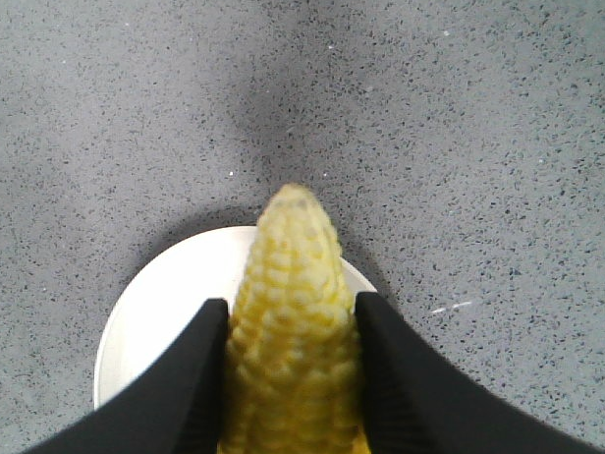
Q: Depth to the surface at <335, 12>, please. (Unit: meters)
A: The surface at <335, 12> has a depth from the camera of 0.297 m.
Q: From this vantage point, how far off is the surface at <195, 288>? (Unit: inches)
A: The distance between the lens and the surface at <195, 288> is 11.5 in.
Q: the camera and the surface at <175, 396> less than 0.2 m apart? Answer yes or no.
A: yes
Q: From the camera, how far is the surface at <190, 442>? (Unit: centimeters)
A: The range from the camera to the surface at <190, 442> is 6.3 cm.
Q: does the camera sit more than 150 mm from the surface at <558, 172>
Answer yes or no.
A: yes
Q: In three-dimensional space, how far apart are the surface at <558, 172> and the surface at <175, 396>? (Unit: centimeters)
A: The surface at <558, 172> and the surface at <175, 396> sit about 25.2 cm from each other.
